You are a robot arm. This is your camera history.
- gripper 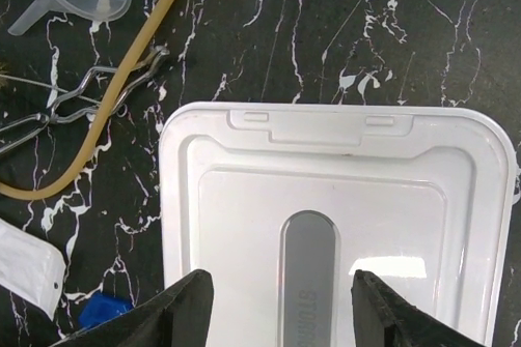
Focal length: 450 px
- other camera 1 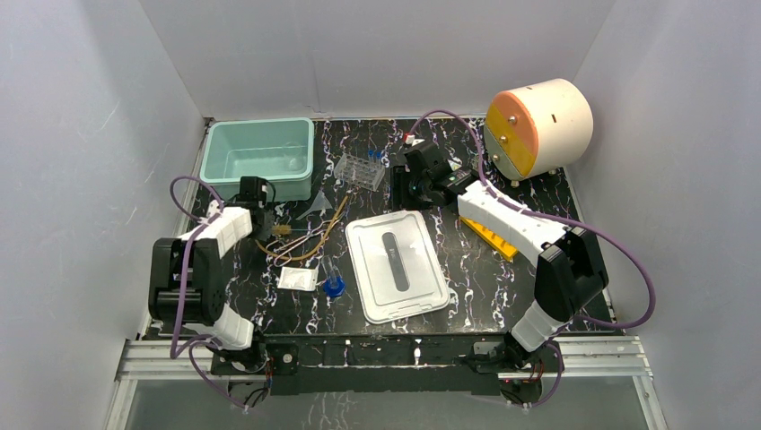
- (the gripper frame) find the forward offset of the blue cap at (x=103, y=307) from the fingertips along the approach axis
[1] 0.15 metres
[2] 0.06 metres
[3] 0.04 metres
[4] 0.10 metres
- [4] 0.10 metres
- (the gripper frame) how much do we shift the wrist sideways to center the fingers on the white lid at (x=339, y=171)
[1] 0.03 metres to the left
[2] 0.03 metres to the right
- [2] 0.03 metres to the right
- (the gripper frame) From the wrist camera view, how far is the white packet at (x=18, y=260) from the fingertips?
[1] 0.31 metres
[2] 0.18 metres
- [1] 0.31 metres
